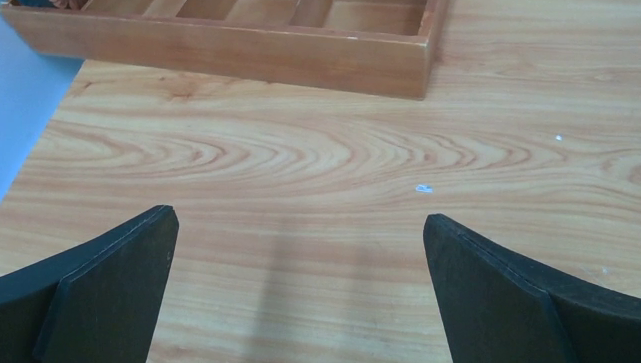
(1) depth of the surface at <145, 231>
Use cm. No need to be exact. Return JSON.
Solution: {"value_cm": 12}
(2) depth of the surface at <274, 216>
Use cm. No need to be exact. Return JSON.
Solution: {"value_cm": 25}
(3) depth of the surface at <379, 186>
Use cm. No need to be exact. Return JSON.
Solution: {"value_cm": 25}
